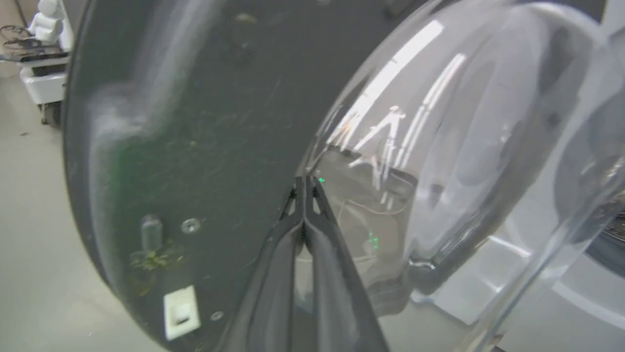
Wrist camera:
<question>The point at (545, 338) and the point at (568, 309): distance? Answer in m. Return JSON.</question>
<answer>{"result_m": 0.084}</answer>
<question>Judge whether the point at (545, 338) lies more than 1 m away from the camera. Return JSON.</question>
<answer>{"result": false}</answer>
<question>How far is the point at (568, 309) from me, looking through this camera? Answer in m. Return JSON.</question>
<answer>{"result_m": 0.381}</answer>
